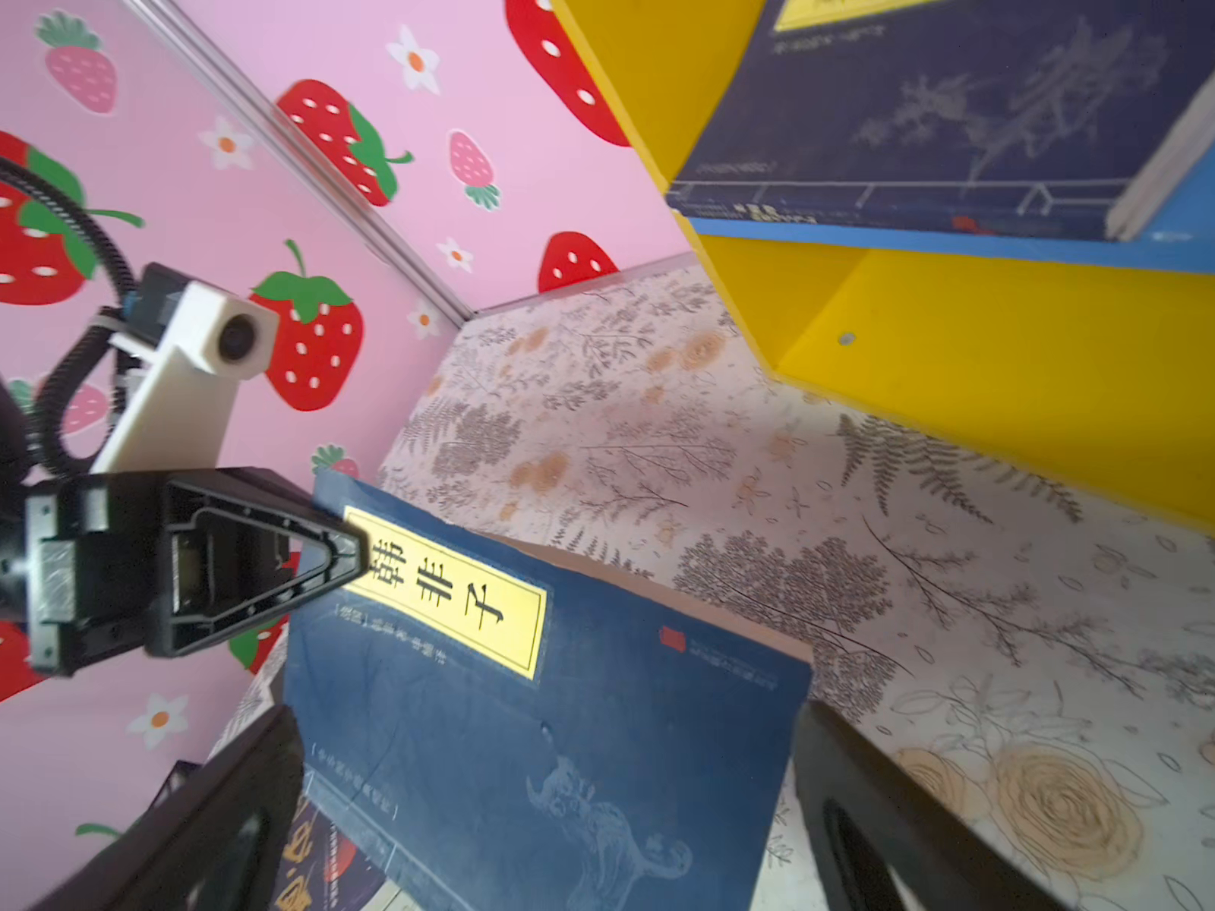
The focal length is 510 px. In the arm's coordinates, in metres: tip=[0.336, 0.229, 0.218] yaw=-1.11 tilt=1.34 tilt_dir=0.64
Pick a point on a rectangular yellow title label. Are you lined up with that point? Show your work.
Rectangular yellow title label: pixel (487, 609)
Spot straight below the gripper: (727, 826)
Gap right in the image ≈ -0.052 m
Gap up in the image ≈ 0.059 m
Image right, in the arm's axes = (cos(yaw), sin(yaw)) = (cos(-1.11), sin(-1.11)) = (0.445, -0.896)
Image up, in the arm's axes = (-sin(yaw), cos(yaw)) = (0.896, 0.445)
Move = gap right * image right + gap up * image up = -0.052 * (0.445, -0.896) + 0.059 * (0.896, 0.445) = (0.030, 0.073) m
New position = tip + move = (0.336, 0.229) + (0.030, 0.073) = (0.366, 0.302) m
Length of the move = sqrt(0.030^2 + 0.073^2) = 0.079 m
Lined up (within 0.02 m)? 0.079 >= 0.02, so no
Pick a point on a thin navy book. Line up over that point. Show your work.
Thin navy book: pixel (547, 738)
Spot straight below the gripper: (727, 826)
Gap right in the image ≈ -0.046 m
Gap up in the image ≈ 0.026 m
Image right, in the arm's axes = (cos(yaw), sin(yaw)) = (cos(-1.11), sin(-1.11)) = (0.445, -0.896)
Image up, in the arm's axes = (-sin(yaw), cos(yaw)) = (0.896, 0.445)
Move = gap right * image right + gap up * image up = -0.046 * (0.445, -0.896) + 0.026 * (0.896, 0.445) = (0.003, 0.053) m
New position = tip + move = (0.336, 0.229) + (0.003, 0.053) = (0.339, 0.282) m
Length of the move = sqrt(0.003^2 + 0.053^2) = 0.053 m
Lined up before moving (within 0.02 m)? 0.053 >= 0.02, so no
